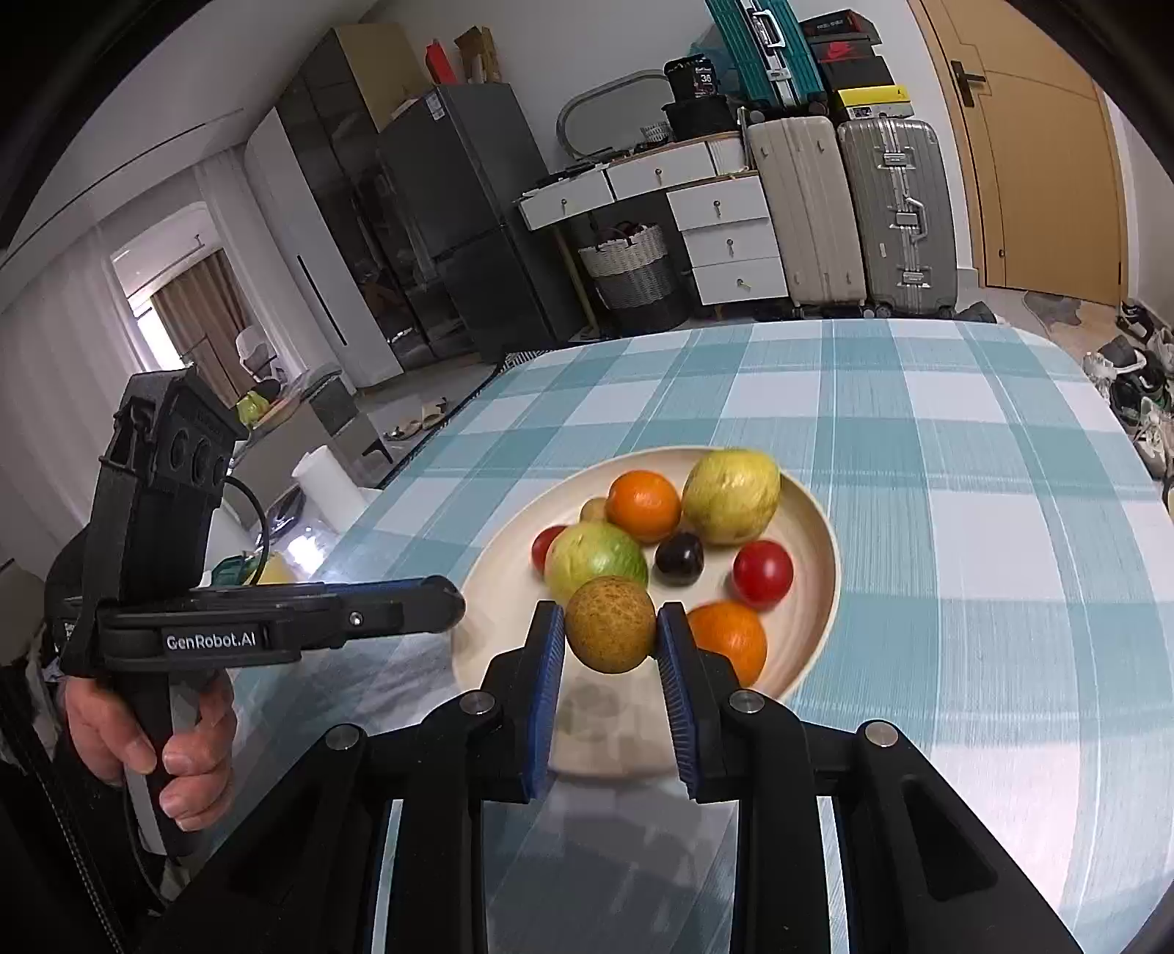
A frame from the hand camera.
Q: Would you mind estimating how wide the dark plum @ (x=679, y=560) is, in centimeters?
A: 2.7 centimeters
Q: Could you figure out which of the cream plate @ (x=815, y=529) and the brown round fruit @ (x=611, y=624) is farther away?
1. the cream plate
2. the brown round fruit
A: 1
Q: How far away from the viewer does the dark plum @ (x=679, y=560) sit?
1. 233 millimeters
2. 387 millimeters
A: 1
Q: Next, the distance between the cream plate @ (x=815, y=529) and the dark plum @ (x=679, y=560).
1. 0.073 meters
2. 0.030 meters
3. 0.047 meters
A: 1
